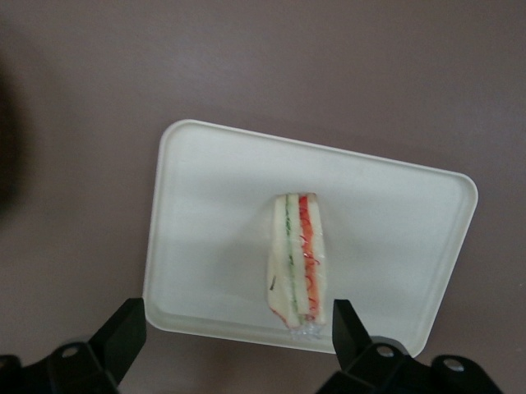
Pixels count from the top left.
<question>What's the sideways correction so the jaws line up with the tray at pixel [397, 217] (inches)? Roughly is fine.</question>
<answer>Right 7 in.</answer>
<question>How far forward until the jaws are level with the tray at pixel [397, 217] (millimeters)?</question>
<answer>226 mm.</answer>
